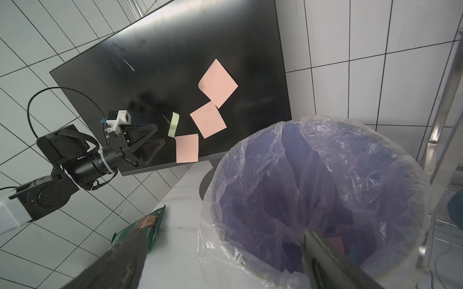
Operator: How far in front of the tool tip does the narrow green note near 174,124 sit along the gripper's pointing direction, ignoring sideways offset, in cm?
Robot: Around 38.0cm forward.
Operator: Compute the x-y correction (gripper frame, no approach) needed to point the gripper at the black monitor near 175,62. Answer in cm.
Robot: The gripper should go 12.3cm to the left and 7.8cm up.
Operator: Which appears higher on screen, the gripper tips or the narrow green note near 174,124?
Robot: The narrow green note near 174,124 is higher in the picture.
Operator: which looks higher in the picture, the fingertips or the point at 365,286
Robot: In the picture, the fingertips appear higher than the point at 365,286.
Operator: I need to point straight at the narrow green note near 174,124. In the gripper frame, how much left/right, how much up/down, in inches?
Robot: You'd move 6.0in to the left and 2.9in down.
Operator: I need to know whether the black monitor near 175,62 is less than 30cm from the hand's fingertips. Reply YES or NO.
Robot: NO
